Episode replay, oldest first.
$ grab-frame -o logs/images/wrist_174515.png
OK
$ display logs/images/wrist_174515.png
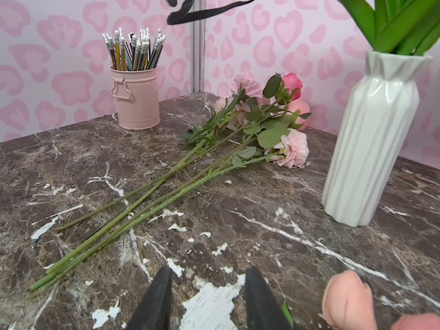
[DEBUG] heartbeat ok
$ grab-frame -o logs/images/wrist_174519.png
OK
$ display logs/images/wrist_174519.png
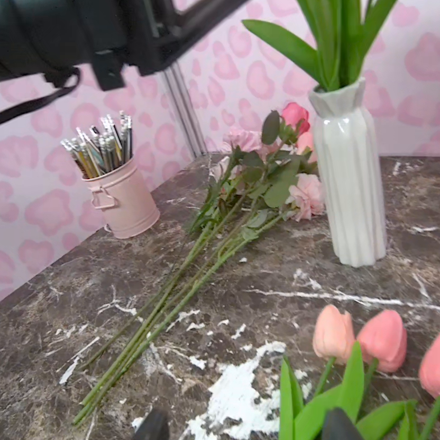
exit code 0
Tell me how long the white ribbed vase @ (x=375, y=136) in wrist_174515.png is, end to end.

Approximately 17.9 cm.

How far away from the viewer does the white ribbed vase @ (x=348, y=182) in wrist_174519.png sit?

Around 34.6 cm.

